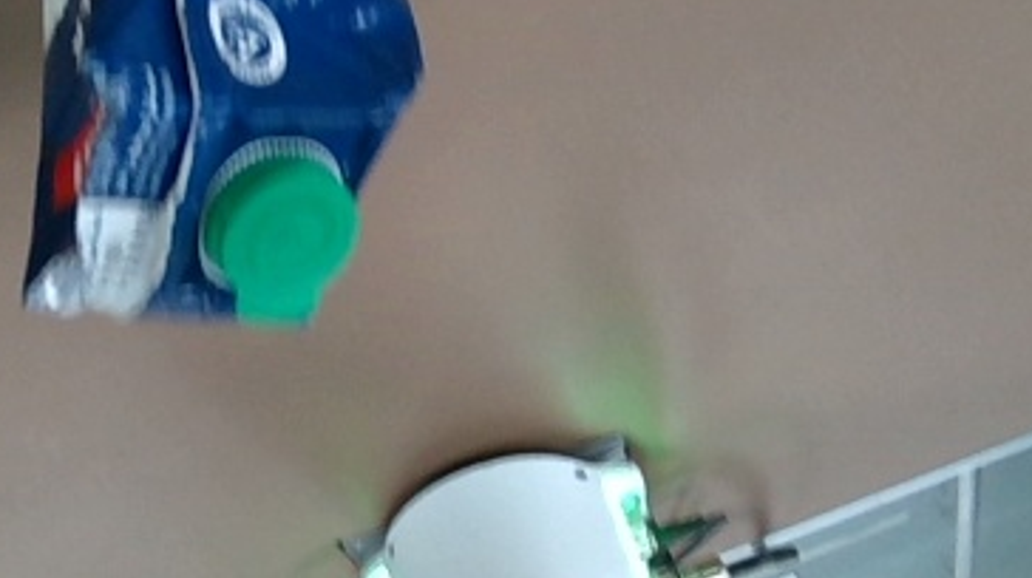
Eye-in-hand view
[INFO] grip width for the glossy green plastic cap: 3.1 centimeters
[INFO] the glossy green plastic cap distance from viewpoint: 22.0 centimeters
